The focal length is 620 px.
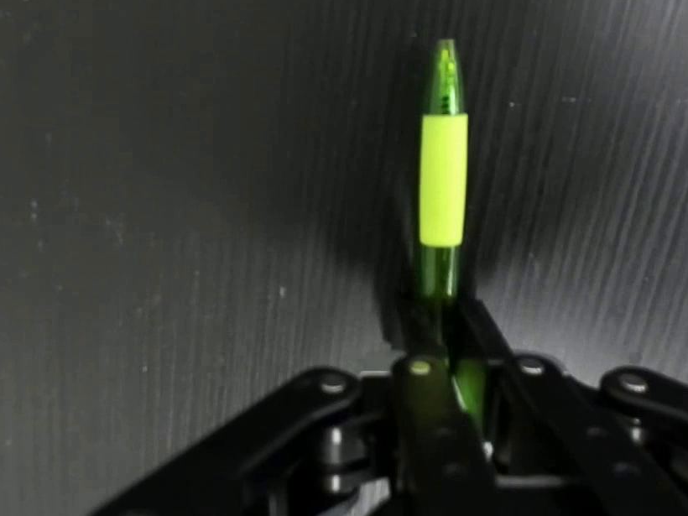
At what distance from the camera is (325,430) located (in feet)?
0.365

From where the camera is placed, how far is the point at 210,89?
16.7 centimetres

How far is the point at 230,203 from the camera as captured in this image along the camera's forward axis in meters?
0.177

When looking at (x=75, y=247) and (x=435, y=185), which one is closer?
(x=435, y=185)

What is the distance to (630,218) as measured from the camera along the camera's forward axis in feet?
0.562

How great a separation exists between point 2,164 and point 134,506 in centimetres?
13.1

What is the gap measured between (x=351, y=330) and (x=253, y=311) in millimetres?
30

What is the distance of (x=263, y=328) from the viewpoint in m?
0.189

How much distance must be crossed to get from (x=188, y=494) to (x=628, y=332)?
0.141 metres

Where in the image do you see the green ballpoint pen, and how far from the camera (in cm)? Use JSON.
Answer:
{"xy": [443, 180], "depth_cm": 16.0}

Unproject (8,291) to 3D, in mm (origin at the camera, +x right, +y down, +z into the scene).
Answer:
(-106, 11, 191)

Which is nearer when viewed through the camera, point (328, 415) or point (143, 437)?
point (328, 415)

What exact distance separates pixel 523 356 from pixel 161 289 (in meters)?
0.110

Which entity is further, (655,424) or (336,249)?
(336,249)

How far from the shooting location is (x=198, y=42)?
16.4 centimetres

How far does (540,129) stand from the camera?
0.165m

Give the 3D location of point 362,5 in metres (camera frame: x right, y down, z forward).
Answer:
(0.005, -0.064, 0.159)

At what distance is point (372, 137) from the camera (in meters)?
0.168
